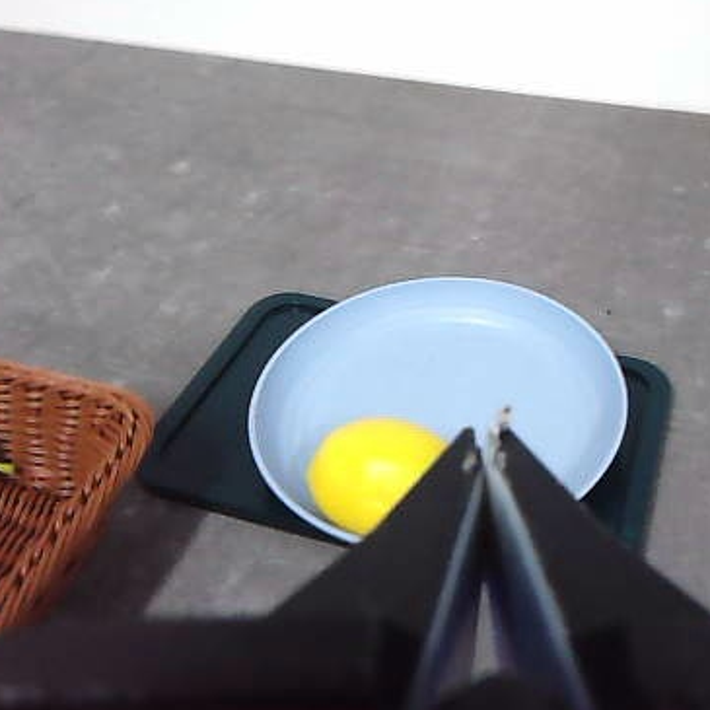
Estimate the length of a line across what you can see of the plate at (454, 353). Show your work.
Actual span ≈ 19.7 cm
Edges: (250, 435), (617, 365)
Span in pixels = sqrt((617 - 250)^2 + (435 - 365)^2) = 374 px
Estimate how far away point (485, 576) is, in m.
0.12
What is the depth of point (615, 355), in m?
0.53
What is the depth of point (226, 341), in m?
0.54
